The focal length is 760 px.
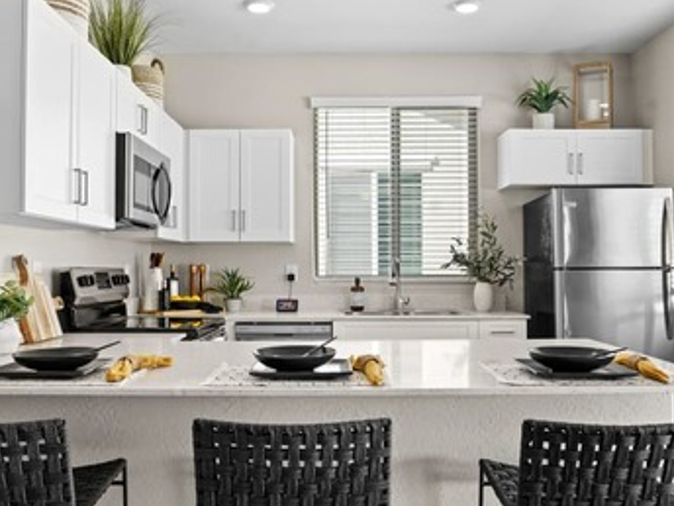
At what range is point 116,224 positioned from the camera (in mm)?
3338

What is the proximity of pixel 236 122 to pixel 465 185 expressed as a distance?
1641 mm

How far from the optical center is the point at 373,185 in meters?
5.32

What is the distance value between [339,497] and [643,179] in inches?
155

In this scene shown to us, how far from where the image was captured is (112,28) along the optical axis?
3614mm

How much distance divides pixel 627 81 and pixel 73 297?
13.1 feet

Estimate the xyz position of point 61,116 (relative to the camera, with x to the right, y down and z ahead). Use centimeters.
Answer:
(-96, -47, 265)

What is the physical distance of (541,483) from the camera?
173 cm

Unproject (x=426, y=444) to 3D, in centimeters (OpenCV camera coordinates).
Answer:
(25, 54, 215)

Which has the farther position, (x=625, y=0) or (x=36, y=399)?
(x=625, y=0)

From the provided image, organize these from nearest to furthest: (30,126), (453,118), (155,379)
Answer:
(155,379) < (30,126) < (453,118)

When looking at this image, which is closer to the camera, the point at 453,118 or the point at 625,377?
the point at 625,377

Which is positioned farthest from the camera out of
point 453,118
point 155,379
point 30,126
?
point 453,118

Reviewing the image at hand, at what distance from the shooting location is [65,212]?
271 centimetres

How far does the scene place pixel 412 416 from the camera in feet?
7.05

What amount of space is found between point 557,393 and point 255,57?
393 centimetres

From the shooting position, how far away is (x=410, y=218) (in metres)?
5.32

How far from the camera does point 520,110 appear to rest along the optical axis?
5.27 metres

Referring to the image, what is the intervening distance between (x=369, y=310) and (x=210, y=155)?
4.90 ft

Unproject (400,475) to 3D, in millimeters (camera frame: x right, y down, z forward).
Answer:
(180, 630, 2146)

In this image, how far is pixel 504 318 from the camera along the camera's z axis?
471 cm

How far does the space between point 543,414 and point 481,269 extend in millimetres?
2990

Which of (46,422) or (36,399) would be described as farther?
(36,399)
